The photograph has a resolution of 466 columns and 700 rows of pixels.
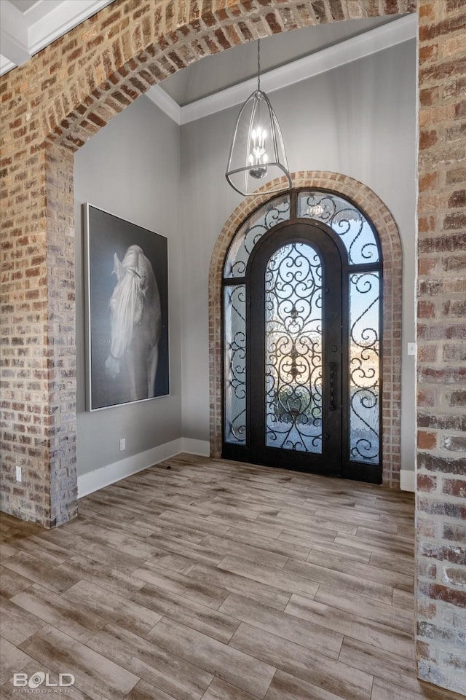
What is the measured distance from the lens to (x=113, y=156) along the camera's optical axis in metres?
3.52

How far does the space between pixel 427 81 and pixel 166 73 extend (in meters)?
1.61

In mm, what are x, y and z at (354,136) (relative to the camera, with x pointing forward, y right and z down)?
(3459, 1167, -2041)

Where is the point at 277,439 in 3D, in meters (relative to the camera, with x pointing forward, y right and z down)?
(3.91, 0.48, 0.97)

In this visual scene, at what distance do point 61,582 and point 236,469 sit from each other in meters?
2.06

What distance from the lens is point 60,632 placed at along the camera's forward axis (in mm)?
1689

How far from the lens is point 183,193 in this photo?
175 inches

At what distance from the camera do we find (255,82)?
3953 millimetres

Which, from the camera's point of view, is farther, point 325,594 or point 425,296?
point 325,594

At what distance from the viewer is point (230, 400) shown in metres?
4.23

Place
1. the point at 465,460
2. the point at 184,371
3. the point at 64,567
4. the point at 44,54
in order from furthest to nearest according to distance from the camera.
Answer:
the point at 184,371
the point at 44,54
the point at 64,567
the point at 465,460

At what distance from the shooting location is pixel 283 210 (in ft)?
12.7

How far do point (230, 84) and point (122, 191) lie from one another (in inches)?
71.8

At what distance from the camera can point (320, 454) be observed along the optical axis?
3.68m

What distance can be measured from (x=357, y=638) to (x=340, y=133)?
12.9 feet

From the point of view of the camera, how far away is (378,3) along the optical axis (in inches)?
63.7

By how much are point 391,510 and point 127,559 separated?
2.04 metres

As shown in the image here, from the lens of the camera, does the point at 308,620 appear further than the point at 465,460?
Yes

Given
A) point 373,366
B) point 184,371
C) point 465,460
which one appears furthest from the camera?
point 184,371

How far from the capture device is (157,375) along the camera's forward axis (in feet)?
13.2

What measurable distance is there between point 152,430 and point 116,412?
1.96ft

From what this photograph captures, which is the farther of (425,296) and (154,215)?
(154,215)

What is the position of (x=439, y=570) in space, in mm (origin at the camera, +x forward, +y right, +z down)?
(1419, 810, 866)
